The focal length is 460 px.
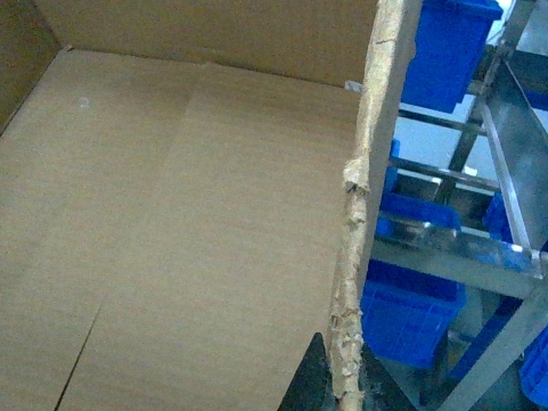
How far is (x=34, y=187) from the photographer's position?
342 millimetres

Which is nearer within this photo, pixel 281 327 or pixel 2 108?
pixel 281 327

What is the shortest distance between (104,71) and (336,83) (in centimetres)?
19.4

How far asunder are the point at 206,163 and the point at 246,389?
0.529ft

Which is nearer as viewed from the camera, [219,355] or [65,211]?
[219,355]

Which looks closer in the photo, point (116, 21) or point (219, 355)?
point (219, 355)

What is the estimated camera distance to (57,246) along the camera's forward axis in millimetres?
314

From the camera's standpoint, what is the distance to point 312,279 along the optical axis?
284mm

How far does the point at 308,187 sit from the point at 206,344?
125 millimetres

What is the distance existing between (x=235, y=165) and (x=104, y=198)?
9.6 cm

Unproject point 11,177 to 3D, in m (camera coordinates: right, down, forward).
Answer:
(-0.194, -0.020, 0.348)

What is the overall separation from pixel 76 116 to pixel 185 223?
5.50 inches

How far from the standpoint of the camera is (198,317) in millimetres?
278

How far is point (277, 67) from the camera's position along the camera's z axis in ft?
1.18

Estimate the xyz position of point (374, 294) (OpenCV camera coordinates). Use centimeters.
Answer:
(16.7, 14.9, 74.9)

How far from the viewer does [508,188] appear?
0.69 metres

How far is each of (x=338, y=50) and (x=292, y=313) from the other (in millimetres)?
184

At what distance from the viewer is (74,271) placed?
0.30 meters

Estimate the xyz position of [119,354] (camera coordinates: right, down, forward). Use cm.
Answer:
(-9.2, 8.9, 27.0)

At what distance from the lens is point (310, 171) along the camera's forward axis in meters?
0.32

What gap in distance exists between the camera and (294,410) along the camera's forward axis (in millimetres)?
71
